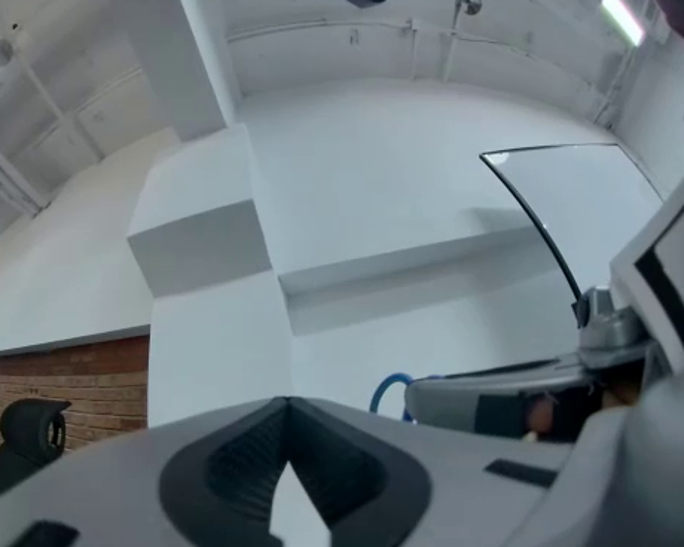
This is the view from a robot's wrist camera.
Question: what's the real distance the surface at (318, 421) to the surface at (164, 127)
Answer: 84.8 in

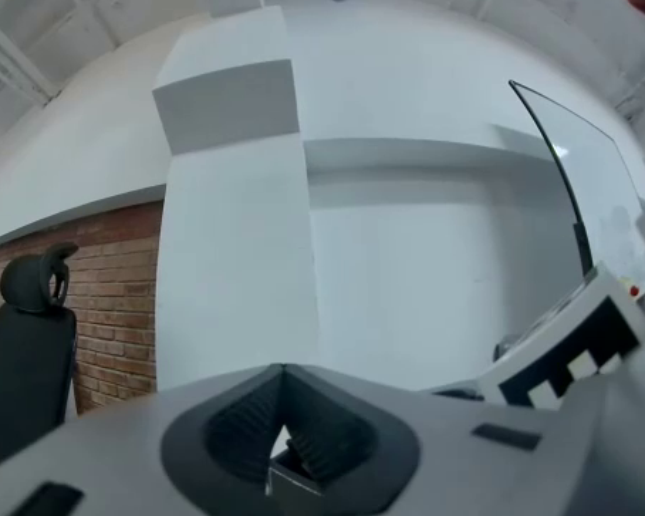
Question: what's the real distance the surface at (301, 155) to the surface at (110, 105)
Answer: 45.7 in

